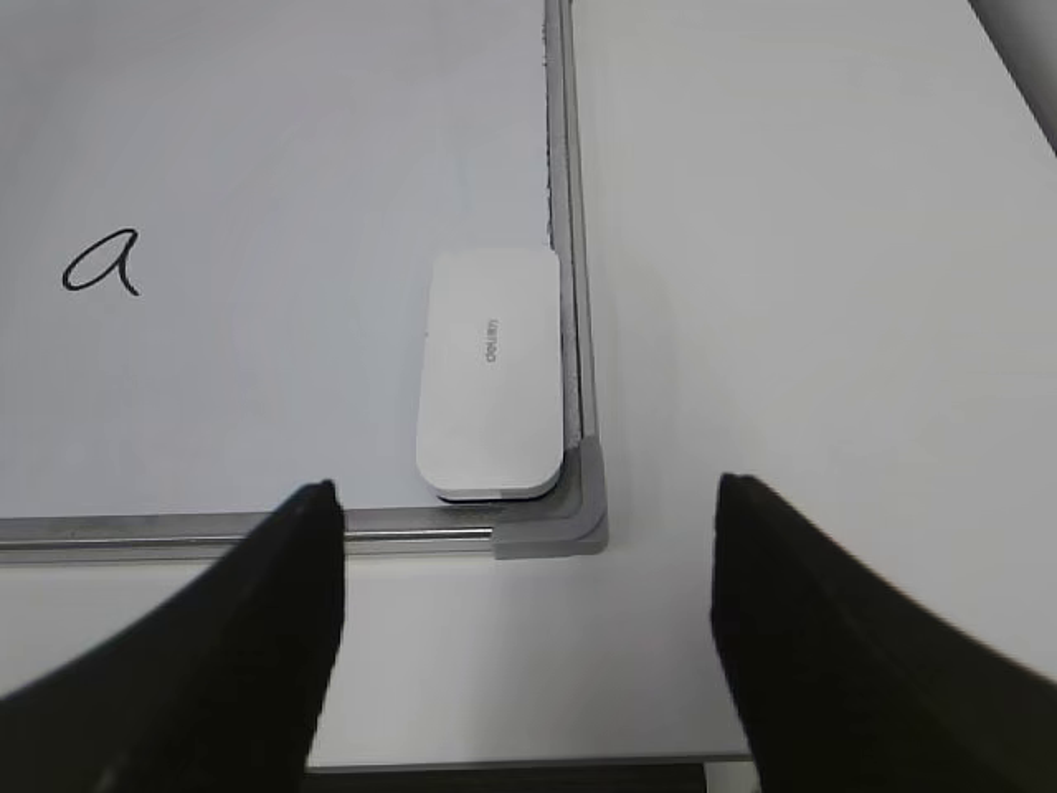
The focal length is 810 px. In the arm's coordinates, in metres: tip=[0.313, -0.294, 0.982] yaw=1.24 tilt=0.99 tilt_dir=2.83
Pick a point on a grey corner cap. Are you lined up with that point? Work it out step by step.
Grey corner cap: at (564, 524)
Where the gripper would land if it went straight down: (536, 739)
Gap right in the image ~ 0.013 m
Gap up in the image ~ 0.076 m
Image right, in the arm's axes = (cos(yaw), sin(yaw)) = (cos(1.24), sin(1.24)) = (0.325, 0.946)
Image up, in the arm's axes = (-sin(yaw), cos(yaw)) = (-0.946, 0.325)
Move = gap right * image right + gap up * image up = 0.013 * (0.325, 0.946) + 0.076 * (-0.946, 0.325) = (-0.068, 0.037) m
Target = tip + move = (0.313, -0.294) + (-0.068, 0.037) = (0.245, -0.257) m
Distance to move = sqrt((-0.068)**2 + 0.037**2) = 0.077 m
Lined up (within 0.02 m)? 0.077 >= 0.02, so no
